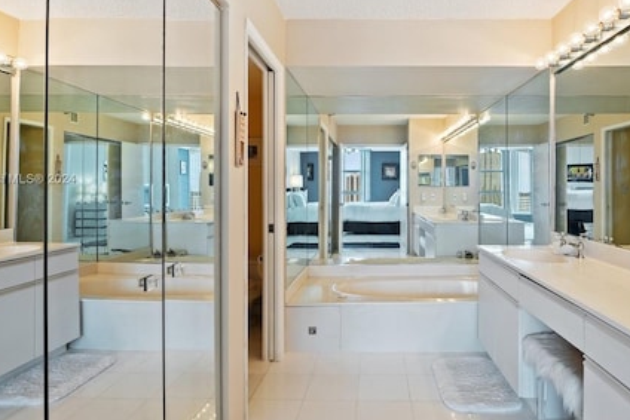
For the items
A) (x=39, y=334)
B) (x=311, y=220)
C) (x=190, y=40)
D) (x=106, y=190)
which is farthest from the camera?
(x=311, y=220)

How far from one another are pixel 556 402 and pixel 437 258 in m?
2.13

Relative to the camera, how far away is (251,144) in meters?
4.26

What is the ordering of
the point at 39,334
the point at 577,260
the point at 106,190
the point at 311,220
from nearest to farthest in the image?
the point at 39,334, the point at 106,190, the point at 577,260, the point at 311,220

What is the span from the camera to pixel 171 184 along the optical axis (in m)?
1.71

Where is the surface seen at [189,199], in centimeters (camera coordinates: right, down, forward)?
(-50, -5, 182)

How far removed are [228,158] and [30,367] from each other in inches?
43.7

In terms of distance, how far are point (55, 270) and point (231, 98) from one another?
110 centimetres

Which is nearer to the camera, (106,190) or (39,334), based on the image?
(39,334)

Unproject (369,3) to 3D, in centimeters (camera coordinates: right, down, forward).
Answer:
(37, -138, 275)

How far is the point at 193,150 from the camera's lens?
5.94 feet

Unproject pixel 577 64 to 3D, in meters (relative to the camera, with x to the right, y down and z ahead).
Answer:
(1.69, -0.94, 2.55)

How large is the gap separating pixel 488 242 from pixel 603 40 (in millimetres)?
2296

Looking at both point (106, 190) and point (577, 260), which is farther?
point (577, 260)

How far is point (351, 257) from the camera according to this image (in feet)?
15.2

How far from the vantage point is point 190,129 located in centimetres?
178

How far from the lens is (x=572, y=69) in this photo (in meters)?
2.61

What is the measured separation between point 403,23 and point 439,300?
6.92 feet

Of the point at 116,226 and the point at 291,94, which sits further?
the point at 291,94

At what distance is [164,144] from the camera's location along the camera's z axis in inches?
64.4

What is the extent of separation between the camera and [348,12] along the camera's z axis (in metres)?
2.92

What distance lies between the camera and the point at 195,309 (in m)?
1.85

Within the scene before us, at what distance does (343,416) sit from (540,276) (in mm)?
1297
